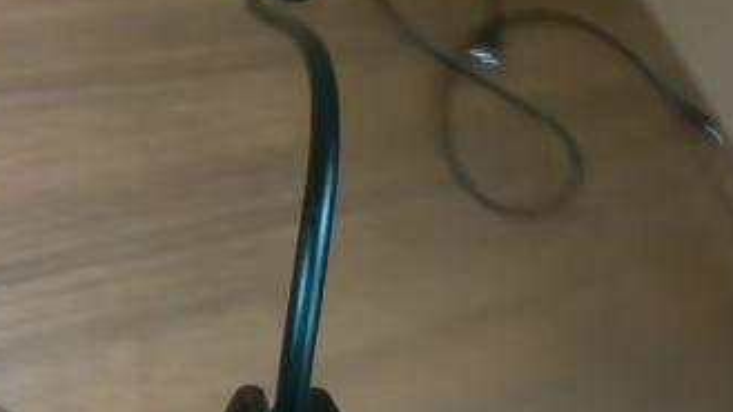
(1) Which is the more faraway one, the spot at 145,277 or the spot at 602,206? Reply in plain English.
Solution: The spot at 602,206 is further away.
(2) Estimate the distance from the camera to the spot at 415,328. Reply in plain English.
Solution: 0.468 m.
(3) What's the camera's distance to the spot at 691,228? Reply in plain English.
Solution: Somewhere near 0.561 m.
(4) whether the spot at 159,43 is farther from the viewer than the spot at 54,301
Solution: Yes
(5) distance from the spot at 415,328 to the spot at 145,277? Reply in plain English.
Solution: About 0.171 m.
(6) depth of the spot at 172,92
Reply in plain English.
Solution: That's 0.478 m.
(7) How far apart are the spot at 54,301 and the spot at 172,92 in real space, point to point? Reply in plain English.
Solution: It comes to 0.159 m.
